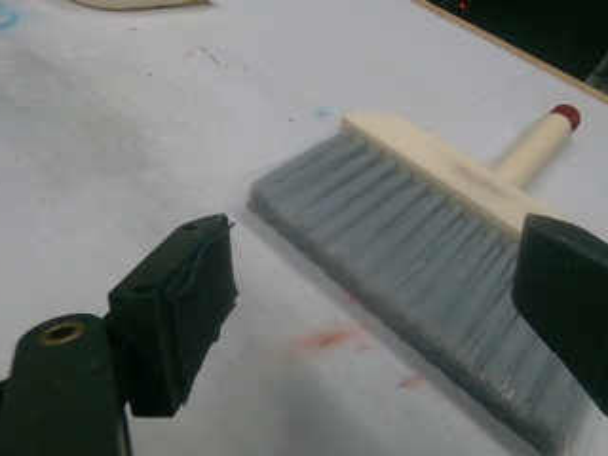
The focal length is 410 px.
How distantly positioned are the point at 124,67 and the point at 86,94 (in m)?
0.034

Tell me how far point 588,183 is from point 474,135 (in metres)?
0.080

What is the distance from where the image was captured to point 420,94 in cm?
29.5

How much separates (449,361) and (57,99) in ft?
0.708

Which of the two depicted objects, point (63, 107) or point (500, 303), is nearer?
point (500, 303)

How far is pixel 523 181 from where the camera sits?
21.6cm

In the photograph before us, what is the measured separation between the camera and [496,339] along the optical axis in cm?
14.2

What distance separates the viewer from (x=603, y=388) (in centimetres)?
6.8

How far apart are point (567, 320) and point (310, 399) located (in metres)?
0.083

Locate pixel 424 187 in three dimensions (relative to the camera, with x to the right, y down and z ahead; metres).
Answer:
(0.056, -0.019, 0.187)

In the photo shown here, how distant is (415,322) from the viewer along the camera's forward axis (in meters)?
0.145

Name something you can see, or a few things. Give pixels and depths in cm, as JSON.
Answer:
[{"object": "red end cap", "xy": [569, 114], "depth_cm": 26.6}]

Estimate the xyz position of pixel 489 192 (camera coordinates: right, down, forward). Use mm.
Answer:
(86, -16, 185)

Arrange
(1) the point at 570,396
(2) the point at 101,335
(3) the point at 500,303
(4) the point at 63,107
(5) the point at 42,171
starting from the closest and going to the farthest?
1. (2) the point at 101,335
2. (1) the point at 570,396
3. (3) the point at 500,303
4. (5) the point at 42,171
5. (4) the point at 63,107

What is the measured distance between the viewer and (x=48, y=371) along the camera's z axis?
0.058 metres

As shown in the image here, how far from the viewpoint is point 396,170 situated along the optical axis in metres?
0.196

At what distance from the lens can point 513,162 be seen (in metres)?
0.220
